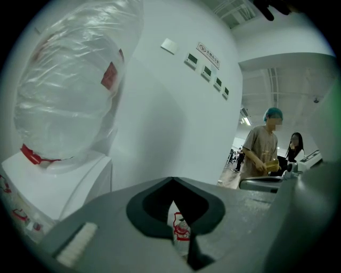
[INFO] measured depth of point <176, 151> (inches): 16.9
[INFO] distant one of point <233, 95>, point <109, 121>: point <233, 95>
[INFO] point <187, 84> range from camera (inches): 15.3
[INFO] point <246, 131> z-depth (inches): 151.5
